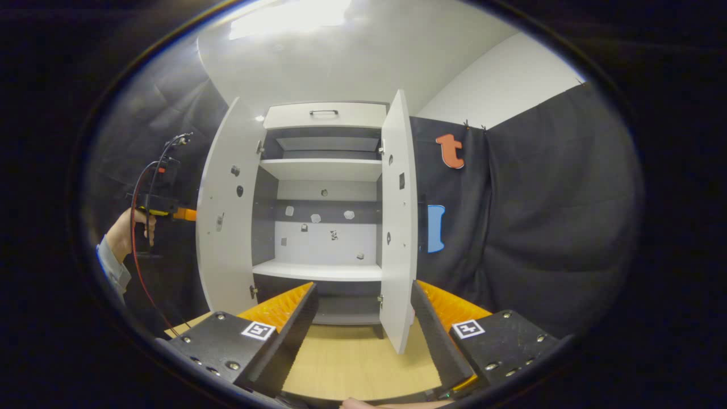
Input: Depth reading at pixel (297,92)? Tell me briefly.
Output: Pixel (297,92) sits about 175.9 cm away.
Input: Which is further off, pixel (393,332) or the white shoe cabinet near (324,167)? Tell me briefly.
Output: That's the white shoe cabinet near (324,167).
Input: How far away from the viewer does the handle near (324,112) sit? Tell me briefly.
Output: The depth is 63.5 cm.
Input: Looking at this photo, what's the depth of pixel (337,254)? Tell me briefly.
Output: The depth is 85.8 cm.
Input: Estimate the camera's range to pixel (518,183). Tell me briefly.
Output: It's roughly 81.3 cm from the lens.
Input: How far is pixel (397,218) from me, looking through this camera? Tell me briefly.
Output: Roughly 43.7 cm from the viewpoint.
Input: Distance from the handle near (324,112) to pixel (393,332)? Tell me briefly.
Output: Best guess: 89.0 cm.
